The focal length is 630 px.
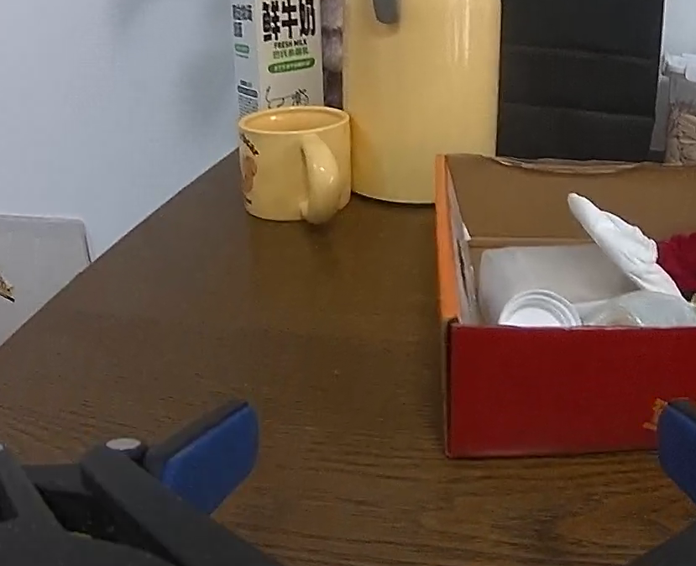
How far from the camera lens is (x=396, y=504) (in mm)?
248

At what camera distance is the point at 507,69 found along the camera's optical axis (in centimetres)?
60.2

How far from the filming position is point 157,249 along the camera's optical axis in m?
0.48

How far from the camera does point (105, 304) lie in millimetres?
408

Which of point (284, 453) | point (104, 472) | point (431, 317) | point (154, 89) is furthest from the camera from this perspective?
point (154, 89)

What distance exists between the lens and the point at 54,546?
0.07m

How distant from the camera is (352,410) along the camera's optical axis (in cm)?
30.3

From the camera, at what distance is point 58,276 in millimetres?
1026

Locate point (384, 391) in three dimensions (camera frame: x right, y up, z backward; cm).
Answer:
(1.8, -5.5, -31.5)

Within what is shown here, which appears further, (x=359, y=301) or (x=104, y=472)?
(x=359, y=301)

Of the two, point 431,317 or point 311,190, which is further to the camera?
point 311,190

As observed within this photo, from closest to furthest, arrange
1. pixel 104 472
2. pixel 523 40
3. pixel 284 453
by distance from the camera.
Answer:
pixel 104 472
pixel 284 453
pixel 523 40

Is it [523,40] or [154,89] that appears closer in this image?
[523,40]

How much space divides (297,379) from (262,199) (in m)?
0.22

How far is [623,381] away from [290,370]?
0.570 ft

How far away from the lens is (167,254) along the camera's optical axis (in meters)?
0.47

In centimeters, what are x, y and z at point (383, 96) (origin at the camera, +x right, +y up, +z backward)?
(2.6, 15.2, -50.0)

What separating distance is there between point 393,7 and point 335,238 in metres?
0.18

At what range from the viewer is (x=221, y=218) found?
0.53 metres

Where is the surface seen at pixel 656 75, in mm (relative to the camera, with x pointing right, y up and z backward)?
(305, 210, -551)

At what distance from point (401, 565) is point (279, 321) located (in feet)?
0.63

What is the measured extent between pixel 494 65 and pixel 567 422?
1.199 ft

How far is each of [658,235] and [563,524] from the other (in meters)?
0.29
